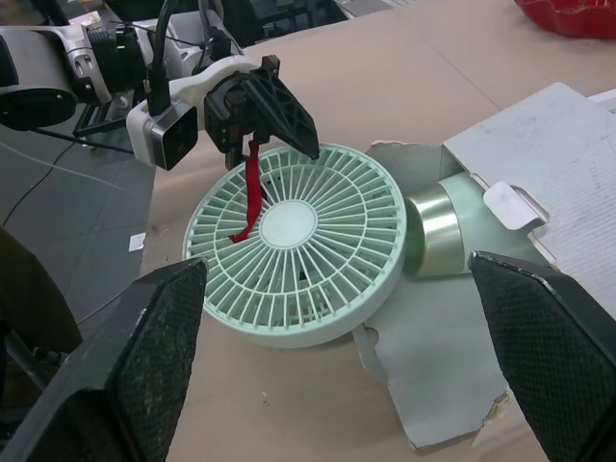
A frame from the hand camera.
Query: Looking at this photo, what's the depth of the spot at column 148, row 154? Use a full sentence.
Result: The spot at column 148, row 154 appears at a camera distance of 26.4 cm.
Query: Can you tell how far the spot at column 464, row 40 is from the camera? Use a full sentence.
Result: In this image, the depth of the spot at column 464, row 40 is roughly 50.5 cm.
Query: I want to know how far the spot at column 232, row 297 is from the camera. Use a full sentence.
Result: From where the picture was taken, the spot at column 232, row 297 is about 21.2 cm away.
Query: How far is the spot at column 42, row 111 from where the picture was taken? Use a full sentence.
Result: Measured from the camera, the spot at column 42, row 111 is 28.0 cm away.
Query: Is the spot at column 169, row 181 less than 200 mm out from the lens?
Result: No
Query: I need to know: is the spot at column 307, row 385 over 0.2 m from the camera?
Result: Yes
